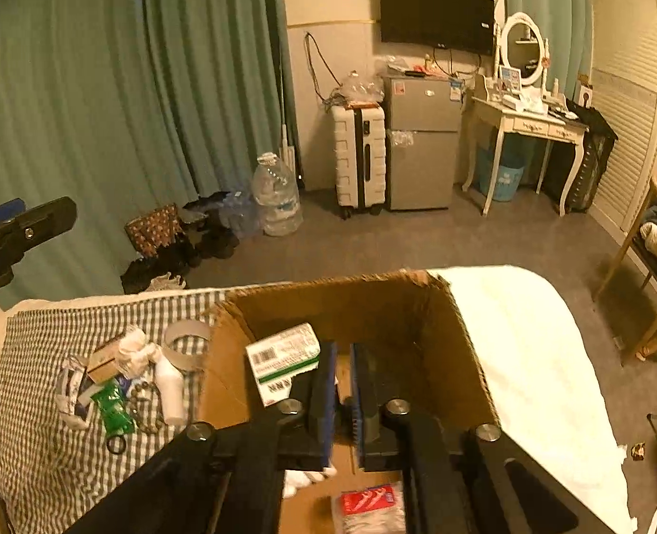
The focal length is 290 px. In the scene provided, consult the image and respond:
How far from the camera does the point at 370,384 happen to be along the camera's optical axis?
0.298 feet

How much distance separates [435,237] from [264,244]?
94.0 cm

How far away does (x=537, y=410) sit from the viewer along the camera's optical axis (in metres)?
0.290

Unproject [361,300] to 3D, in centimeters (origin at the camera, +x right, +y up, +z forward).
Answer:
(3.4, -3.4, 30.0)

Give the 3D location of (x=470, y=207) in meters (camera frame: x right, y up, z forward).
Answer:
(0.919, 0.390, 1.707)

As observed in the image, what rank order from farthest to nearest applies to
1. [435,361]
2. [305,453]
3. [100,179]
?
[100,179] → [435,361] → [305,453]

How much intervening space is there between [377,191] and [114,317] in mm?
1454

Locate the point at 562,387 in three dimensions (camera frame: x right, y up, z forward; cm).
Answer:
(34.9, -18.0, 30.3)

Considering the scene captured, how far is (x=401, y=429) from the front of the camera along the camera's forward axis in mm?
69

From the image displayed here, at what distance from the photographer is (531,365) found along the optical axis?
0.343 m

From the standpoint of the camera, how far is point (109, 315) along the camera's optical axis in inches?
18.17

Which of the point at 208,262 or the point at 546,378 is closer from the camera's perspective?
the point at 546,378

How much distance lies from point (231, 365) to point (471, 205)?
185.8cm

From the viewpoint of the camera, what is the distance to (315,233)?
5.277 ft

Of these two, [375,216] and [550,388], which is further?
[375,216]

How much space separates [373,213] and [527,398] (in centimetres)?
149.1

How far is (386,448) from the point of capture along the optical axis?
65 mm

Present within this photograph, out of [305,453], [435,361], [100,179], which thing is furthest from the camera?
[100,179]

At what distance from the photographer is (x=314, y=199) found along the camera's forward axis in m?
1.875

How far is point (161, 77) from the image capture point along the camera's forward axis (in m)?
1.289

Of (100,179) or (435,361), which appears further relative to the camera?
(100,179)

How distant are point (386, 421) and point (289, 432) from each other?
0.028m

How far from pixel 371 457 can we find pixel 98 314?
63.4 cm
